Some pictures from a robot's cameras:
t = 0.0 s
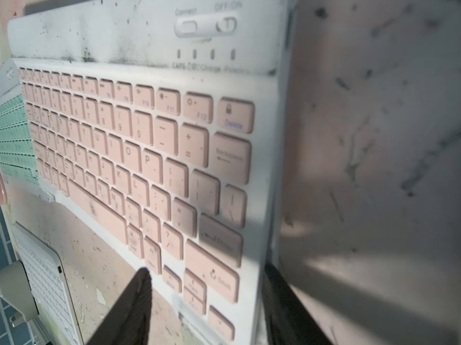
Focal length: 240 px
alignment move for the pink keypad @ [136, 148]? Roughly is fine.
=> left 33 millimeters and up 31 millimeters
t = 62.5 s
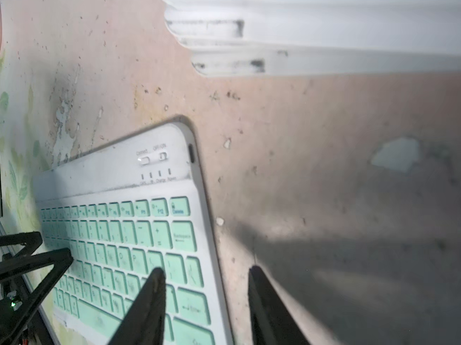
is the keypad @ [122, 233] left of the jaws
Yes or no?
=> yes
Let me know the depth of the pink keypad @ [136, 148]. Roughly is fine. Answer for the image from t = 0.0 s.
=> 120 millimeters
